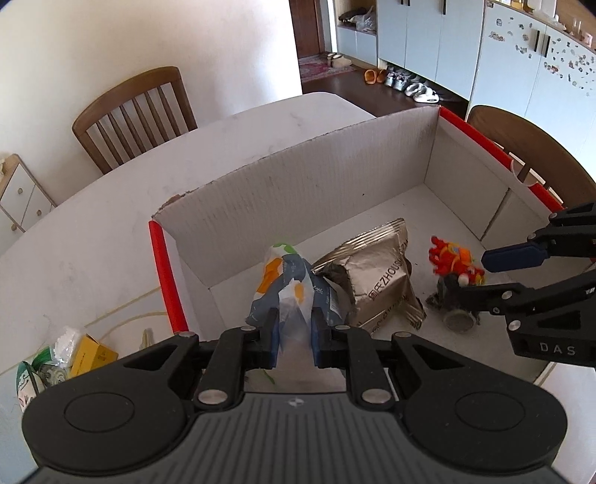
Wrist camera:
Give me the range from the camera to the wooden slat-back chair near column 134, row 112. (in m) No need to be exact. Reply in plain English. The wooden slat-back chair near column 134, row 112 sits 0.85m from the camera.
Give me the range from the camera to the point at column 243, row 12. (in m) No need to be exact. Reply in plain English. The point at column 243, row 12 sits 0.78m from the camera.
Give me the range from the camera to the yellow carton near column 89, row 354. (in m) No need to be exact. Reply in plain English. The yellow carton near column 89, row 354 sits 0.20m from the camera.
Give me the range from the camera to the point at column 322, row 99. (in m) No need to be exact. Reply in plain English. The point at column 322, row 99 sits 0.45m from the camera.
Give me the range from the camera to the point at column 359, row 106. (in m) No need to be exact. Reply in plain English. The point at column 359, row 106 sits 1.86m from the camera.
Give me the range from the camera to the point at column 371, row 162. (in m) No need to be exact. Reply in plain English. The point at column 371, row 162 sits 0.25m from the camera.
